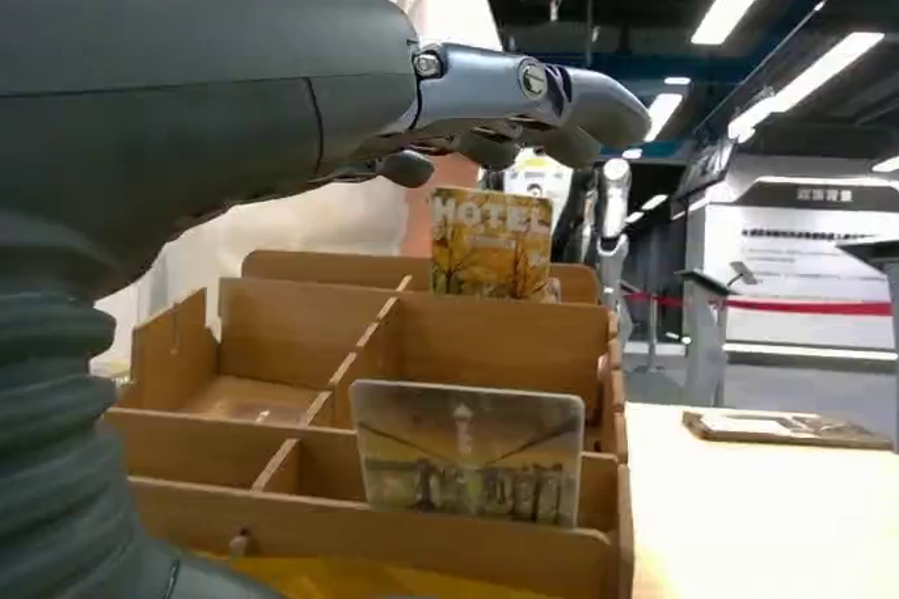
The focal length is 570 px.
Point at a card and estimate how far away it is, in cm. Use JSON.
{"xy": [469, 450], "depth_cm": 13.3}
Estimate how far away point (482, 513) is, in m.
0.141
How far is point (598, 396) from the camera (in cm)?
24.6
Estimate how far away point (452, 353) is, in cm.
25.9
